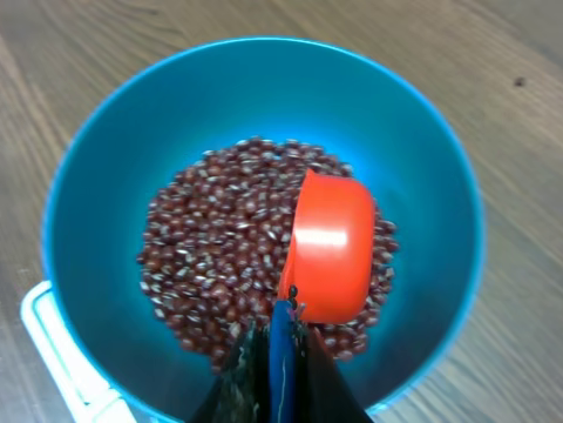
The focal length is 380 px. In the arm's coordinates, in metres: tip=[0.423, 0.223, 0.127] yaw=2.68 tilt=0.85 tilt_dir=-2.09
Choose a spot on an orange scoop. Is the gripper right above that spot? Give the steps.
Orange scoop: pixel (327, 263)
Spot straight below the gripper: (291, 349)
Offset right in the picture ≈ 0.014 m
Offset up in the picture ≈ 0.032 m
Picture right, in the arm's axes = (cos(yaw), sin(yaw)) = (cos(2.68), sin(2.68)) = (-0.895, 0.445)
Picture up, in the arm's axes = (-sin(yaw), cos(yaw)) = (-0.445, -0.895)
Move = offset right × picture right + offset up × picture up = 0.014 × (-0.895, 0.445) + 0.032 × (-0.445, -0.895) = (-0.027, -0.022) m
Target = tip + move = (0.423, 0.223) + (-0.027, -0.022) = (0.396, 0.201) m
Distance to move = √((-0.027)² + (-0.022)²) = 0.035 m
Lined up (within 0.02 m)? 0.035 ≥ 0.02, so no
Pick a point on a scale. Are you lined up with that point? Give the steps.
Scale: pixel (96, 404)
Spot straight below the gripper: (291, 349)
Offset right in the picture ≈ -0.093 m
Offset up in the picture ≈ -0.019 m
Picture right, in the arm's axes = (cos(yaw), sin(yaw)) = (cos(2.68), sin(2.68)) = (-0.895, 0.445)
Picture up, in the arm's axes = (-sin(yaw), cos(yaw)) = (-0.445, -0.895)
Move = offset right × picture right + offset up × picture up = -0.093 × (-0.895, 0.445) + (-0.019) × (-0.445, -0.895) = (0.092, -0.024) m
Target = tip + move = (0.423, 0.223) + (0.092, -0.024) = (0.515, 0.199) m
Distance to move = √(0.092² + (-0.024)²) = 0.095 m
Lined up (within 0.02 m)? 0.095 ≥ 0.02, so no
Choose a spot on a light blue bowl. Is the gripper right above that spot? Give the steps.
Light blue bowl: pixel (276, 87)
Spot straight below the gripper: (291, 349)
Offset right in the picture ≈ -0.006 m
Offset up in the picture ≈ 0.136 m
Picture right, in the arm's axes = (cos(yaw), sin(yaw)) = (cos(2.68), sin(2.68)) = (-0.895, 0.445)
Picture up, in the arm's axes = (-sin(yaw), cos(yaw)) = (-0.445, -0.895)
Move = offset right × picture right + offset up × picture up = -0.006 × (-0.895, 0.445) + 0.136 × (-0.445, -0.895) = (-0.055, -0.124) m
Target = tip + move = (0.423, 0.223) + (-0.055, -0.124) = (0.368, 0.099) m
Distance to move = √((-0.055)² + (-0.124)²) = 0.136 m
Lined up (within 0.02 m)? 0.136 ≥ 0.02, so no
